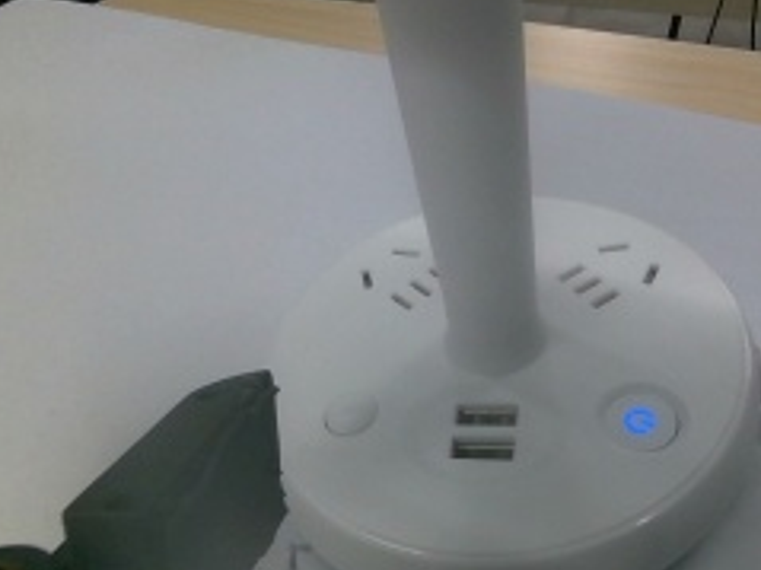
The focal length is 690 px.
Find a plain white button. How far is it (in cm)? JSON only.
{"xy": [348, 415], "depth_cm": 15.1}
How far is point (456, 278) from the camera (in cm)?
13.9
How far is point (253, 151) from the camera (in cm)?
29.5
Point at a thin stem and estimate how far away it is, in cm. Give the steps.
Position in the image: (463, 179)
Endpoints: (414, 180), (528, 175)
Span in the image = sqrt((528 - 414)^2 + (180 - 175)^2) = 114 px
True span: about 2.0 cm
Distance = focal length * true span / span in the image = 690 * 2.0 / 114 = 12.1 cm
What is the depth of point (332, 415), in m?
0.151
